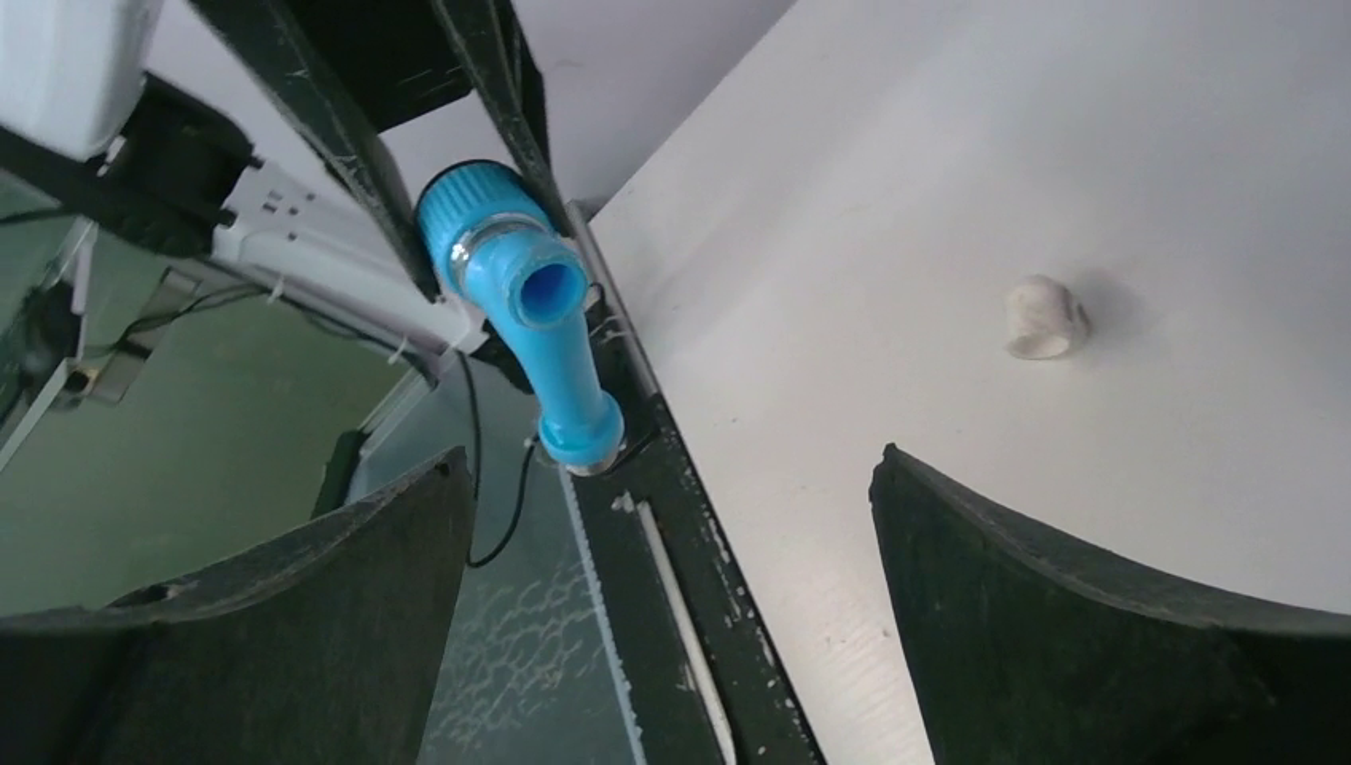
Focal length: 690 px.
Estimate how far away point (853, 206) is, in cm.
55.3
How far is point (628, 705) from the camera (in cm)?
49.8
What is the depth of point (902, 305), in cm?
48.5
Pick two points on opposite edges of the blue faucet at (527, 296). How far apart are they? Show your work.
Actual size ~ 10.0 cm
Edges: (449, 169), (619, 446)
Size in pixels = sqrt((619 - 449)**2 + (446 - 169)**2) = 325 px
